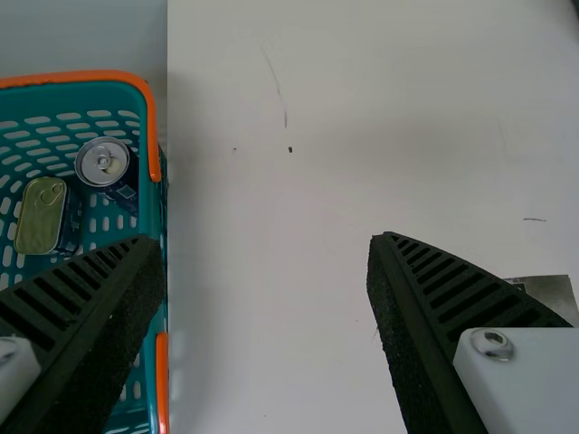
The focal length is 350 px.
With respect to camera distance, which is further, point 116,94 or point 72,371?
point 116,94

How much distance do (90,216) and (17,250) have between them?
0.093 m

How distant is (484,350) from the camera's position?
65 mm

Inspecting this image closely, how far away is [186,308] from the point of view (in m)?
0.325

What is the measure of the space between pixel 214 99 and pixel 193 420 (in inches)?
12.37

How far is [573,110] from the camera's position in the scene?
385 millimetres

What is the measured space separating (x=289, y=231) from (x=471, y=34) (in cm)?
31.9

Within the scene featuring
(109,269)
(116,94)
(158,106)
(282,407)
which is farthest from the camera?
(158,106)

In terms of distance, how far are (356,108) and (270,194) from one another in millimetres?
136

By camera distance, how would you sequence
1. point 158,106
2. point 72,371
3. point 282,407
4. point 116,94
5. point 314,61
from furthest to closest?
point 158,106, point 314,61, point 116,94, point 282,407, point 72,371

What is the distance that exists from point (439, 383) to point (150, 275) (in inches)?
3.25

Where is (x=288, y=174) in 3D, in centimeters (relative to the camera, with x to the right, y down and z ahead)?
(-0.1, -3.7, 36.1)

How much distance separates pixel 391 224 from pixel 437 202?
0.178 feet

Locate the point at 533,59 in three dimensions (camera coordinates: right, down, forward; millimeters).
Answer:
(281, -176, 403)

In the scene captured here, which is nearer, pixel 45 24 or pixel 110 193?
pixel 110 193

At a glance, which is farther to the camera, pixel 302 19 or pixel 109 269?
pixel 302 19

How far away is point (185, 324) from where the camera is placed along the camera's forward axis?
0.322 metres

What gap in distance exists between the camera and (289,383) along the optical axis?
0.309 m

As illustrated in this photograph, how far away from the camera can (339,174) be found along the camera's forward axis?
362 millimetres

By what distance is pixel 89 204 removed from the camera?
49.5 centimetres

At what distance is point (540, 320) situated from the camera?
0.248 feet

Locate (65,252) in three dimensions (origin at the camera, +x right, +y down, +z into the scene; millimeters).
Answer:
(-291, 54, 454)

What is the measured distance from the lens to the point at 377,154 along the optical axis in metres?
0.369
